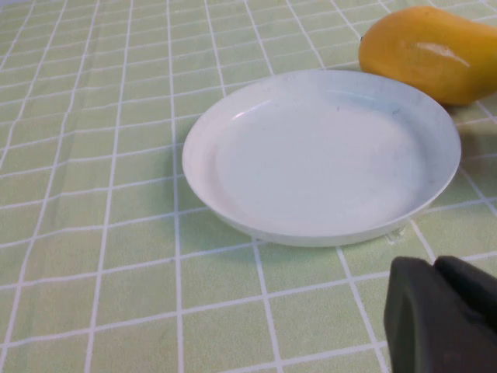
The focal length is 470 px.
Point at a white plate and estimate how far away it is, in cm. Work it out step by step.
Pixel: (307, 158)
Endpoints: (182, 158), (459, 158)
Span in the image = 459 − 182 = 277 px
True span ≈ 17.7 cm
Distance from the camera = focal length × true span ÷ span in the image = 470 × 17.7 ÷ 277 = 30.0 cm
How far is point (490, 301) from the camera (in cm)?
8.8
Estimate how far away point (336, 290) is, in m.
0.25
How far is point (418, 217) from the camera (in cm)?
28.1
